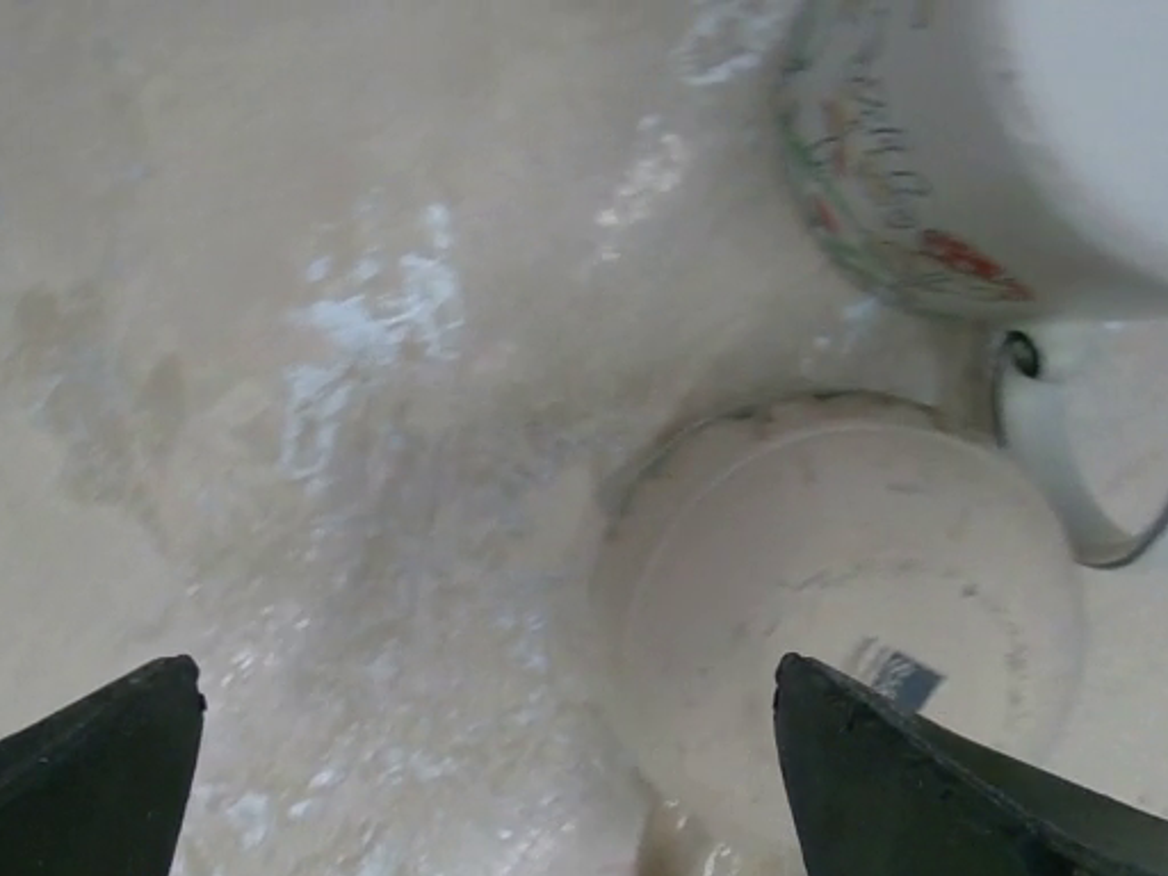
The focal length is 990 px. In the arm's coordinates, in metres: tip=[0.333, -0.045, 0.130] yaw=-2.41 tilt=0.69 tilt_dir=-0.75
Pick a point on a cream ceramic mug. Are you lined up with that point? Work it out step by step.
Cream ceramic mug: at (1082, 160)
Where the gripper would land if lowered vertically: (517, 601)
Gap right in the image ≈ 0.085 m
Gap up in the image ≈ 0.082 m
Image right, in the arm's axes = (cos(yaw), sin(yaw)) = (cos(-2.41), sin(-2.41)) = (-0.744, -0.668)
Image up, in the arm's axes = (-sin(yaw), cos(yaw)) = (0.668, -0.744)
Move = gap right · image right + gap up · image up = 0.085 · (-0.744, -0.668) + 0.082 · (0.668, -0.744) = (-0.008, -0.118) m
Target = tip + move = (0.333, -0.045) + (-0.008, -0.118) = (0.325, -0.163) m
Length of the move = √((-0.008)² + (-0.118)²) = 0.118 m
Lined up (within 0.02 m)? 0.118 ≥ 0.02, so no
